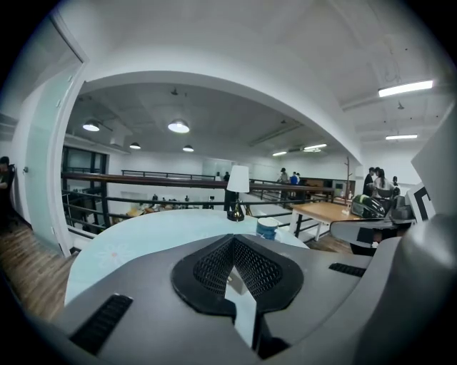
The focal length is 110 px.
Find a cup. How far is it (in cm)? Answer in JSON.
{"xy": [267, 229], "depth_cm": 32.0}
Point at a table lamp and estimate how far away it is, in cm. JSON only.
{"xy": [238, 189], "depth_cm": 68.2}
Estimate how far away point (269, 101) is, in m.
1.229
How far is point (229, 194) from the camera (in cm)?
109.1
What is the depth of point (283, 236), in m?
0.527
